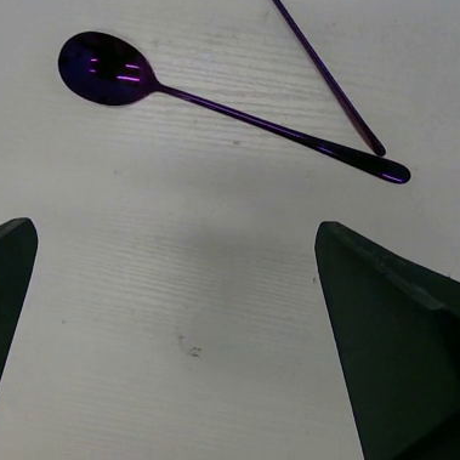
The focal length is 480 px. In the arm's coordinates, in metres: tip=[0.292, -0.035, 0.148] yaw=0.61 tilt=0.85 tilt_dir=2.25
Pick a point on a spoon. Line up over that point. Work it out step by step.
Spoon: pixel (104, 71)
Going straight down, the gripper lands at: (201, 197)
Gap right in the image ≈ -0.052 m
Gap up in the image ≈ 0.072 m
Image right, in the arm's axes = (cos(yaw), sin(yaw)) = (cos(0.61), sin(0.61)) = (0.820, 0.573)
Image up, in the arm's axes = (-sin(yaw), cos(yaw)) = (-0.573, 0.820)
Move = gap right * image right + gap up * image up = -0.052 * (0.820, 0.573) + 0.072 * (-0.573, 0.820) = (-0.084, 0.029) m
Goal = tip + move = (0.292, -0.035) + (-0.084, 0.029) = (0.208, -0.006) m
Distance to move = sqrt((-0.084)^2 + 0.029^2) = 0.089 m
Lined up to begin with (within 0.02 m)? 0.089 >= 0.02, so no
